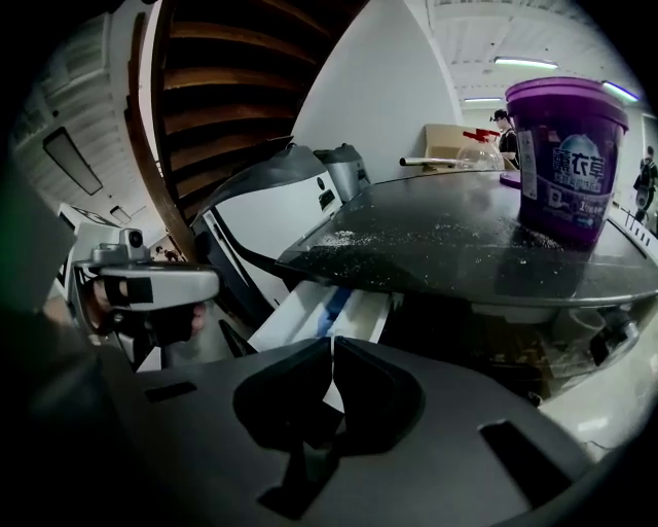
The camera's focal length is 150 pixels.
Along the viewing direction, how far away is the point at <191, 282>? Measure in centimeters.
It's about 9.3 cm away.
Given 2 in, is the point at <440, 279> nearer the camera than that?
No
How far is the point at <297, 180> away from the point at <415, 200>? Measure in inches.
roughly 14.2 in
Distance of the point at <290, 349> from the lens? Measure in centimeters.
8.2 cm.
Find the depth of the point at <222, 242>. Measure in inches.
Roughly 20.7 in.
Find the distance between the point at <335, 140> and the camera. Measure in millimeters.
That's 1264 mm.
